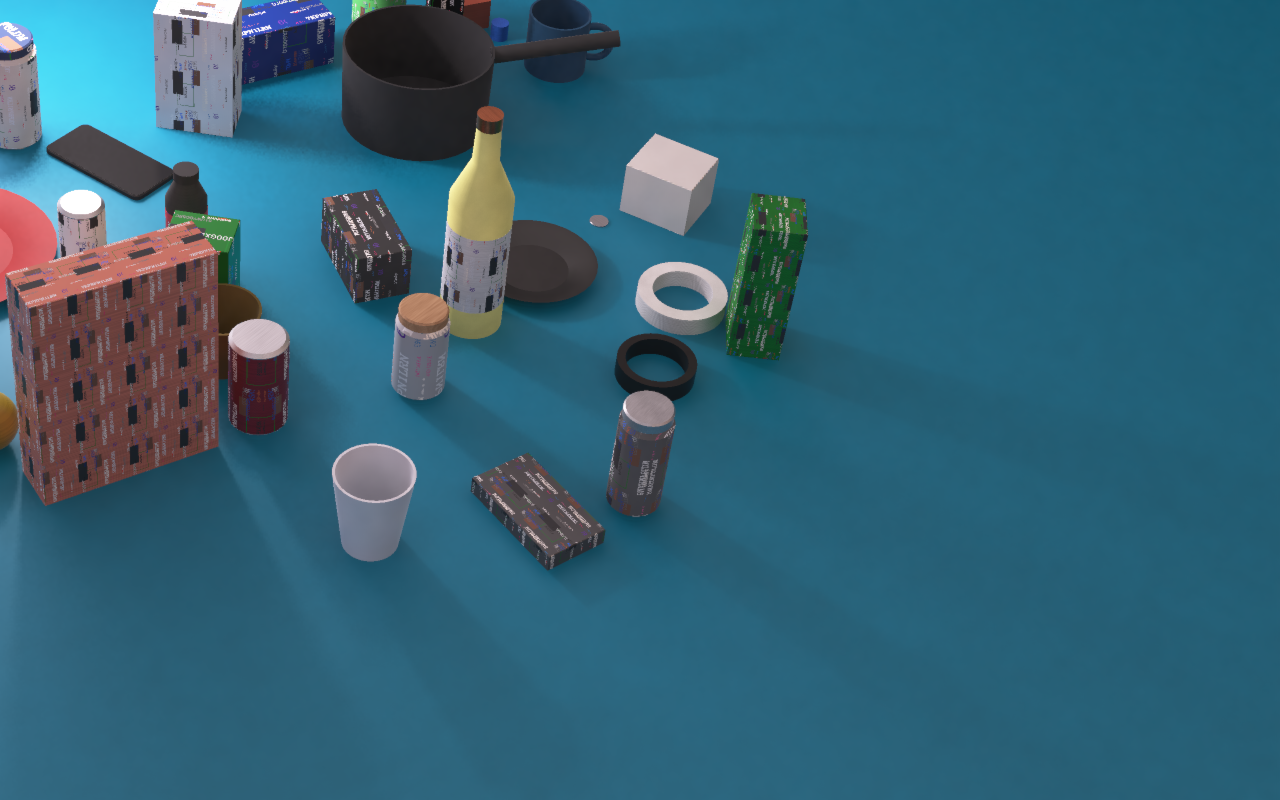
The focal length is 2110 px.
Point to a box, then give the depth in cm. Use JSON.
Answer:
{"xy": [366, 246], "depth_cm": 251.8}

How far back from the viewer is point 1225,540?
244.0 cm

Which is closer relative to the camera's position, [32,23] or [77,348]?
[77,348]

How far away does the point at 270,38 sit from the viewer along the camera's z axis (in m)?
2.822

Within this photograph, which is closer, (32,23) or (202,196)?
(202,196)

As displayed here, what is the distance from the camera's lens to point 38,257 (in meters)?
2.511

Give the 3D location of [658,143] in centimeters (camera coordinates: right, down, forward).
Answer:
(2.4, -33.4, 274.5)

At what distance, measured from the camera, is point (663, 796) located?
2.063 meters

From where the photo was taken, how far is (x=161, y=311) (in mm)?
2156

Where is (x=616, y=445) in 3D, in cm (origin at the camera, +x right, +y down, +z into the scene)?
(-2.6, 4.9, 229.0)

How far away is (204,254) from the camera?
84.48 inches

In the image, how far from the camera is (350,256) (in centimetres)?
251.9

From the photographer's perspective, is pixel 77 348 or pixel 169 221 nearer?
pixel 77 348

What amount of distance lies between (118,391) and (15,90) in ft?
1.995

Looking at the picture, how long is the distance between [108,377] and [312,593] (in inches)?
12.06

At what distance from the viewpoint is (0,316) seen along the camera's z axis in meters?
2.445

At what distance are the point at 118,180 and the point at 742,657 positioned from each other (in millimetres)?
1034

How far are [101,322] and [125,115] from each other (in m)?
0.720
